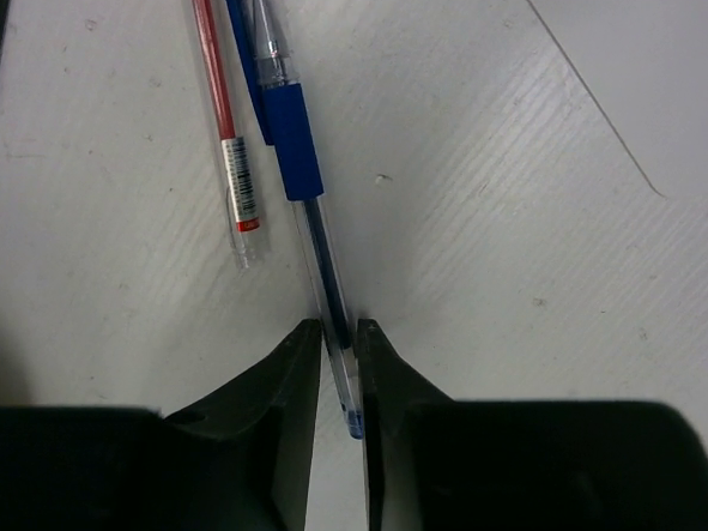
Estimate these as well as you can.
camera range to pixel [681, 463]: 3.1 cm
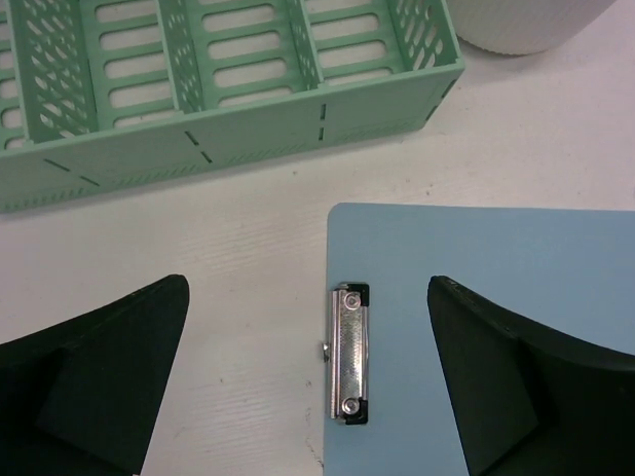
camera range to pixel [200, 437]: 27.7 cm
